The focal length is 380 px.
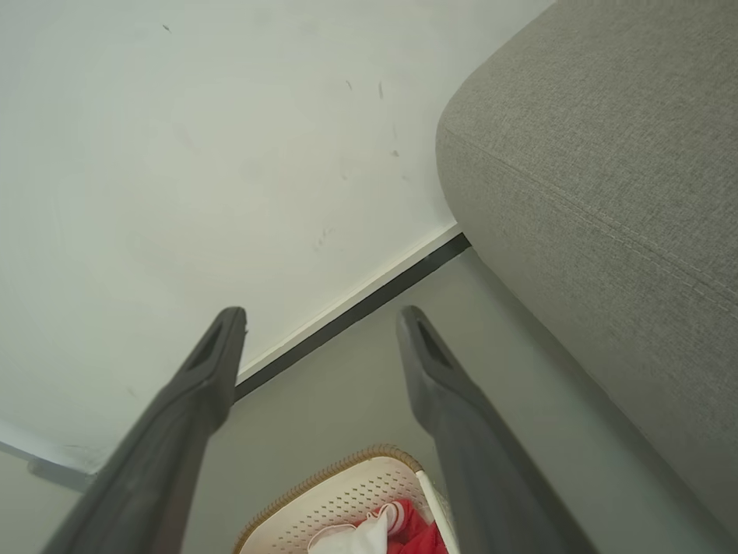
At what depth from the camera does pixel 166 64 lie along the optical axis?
19.92 inches

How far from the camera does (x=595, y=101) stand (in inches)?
11.49

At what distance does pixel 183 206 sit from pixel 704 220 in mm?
633

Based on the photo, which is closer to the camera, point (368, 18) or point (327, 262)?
point (368, 18)

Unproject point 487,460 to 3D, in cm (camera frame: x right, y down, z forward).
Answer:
(2.1, 3.2, 6.5)

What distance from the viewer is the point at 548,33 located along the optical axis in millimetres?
383

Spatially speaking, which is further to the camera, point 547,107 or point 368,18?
point 368,18

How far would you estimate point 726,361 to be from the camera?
7.56 inches

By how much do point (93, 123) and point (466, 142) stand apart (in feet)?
1.694

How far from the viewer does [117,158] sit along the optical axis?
0.551m

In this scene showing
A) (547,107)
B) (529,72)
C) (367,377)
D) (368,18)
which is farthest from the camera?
(367,377)

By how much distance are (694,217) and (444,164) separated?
0.300 meters

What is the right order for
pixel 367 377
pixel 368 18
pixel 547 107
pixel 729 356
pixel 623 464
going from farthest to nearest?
pixel 367 377
pixel 368 18
pixel 623 464
pixel 547 107
pixel 729 356

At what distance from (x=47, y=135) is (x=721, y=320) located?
0.751 metres

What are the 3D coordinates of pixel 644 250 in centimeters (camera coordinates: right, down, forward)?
(16.0, -1.5, 23.1)

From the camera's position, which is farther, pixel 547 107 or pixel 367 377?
pixel 367 377

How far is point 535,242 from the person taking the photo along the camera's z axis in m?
0.330

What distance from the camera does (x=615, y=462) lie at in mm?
432

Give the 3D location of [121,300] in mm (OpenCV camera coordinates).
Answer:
(-469, 43, 672)

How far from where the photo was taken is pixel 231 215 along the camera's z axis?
0.635m

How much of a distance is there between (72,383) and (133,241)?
0.406 m

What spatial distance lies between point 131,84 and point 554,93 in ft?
1.722

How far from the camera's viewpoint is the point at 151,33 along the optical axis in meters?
0.485
